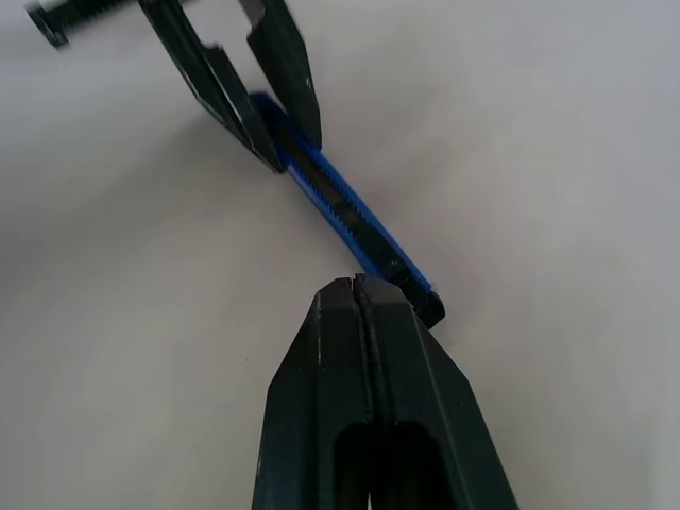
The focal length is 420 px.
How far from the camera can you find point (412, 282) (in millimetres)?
128

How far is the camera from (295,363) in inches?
2.63

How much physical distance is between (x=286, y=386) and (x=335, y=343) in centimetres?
1.0

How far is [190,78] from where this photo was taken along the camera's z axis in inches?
5.55

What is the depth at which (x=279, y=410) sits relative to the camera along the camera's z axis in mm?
60

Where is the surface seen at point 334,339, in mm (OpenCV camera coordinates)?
(0, 14, 68)

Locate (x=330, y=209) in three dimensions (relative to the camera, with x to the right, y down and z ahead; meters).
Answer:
(-0.001, -0.015, 0.145)

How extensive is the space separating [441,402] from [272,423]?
0.94 inches

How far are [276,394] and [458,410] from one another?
0.086ft

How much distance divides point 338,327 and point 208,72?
0.360 ft

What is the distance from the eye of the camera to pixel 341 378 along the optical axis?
6.2cm

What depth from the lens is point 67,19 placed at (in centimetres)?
13.8

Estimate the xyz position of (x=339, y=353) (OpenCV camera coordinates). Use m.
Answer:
(0.001, 0.016, 0.066)

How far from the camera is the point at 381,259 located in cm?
13.3

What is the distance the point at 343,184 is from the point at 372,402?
0.099 meters

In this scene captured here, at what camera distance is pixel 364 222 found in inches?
5.52

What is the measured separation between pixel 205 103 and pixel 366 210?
0.068 metres

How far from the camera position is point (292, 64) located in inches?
6.09
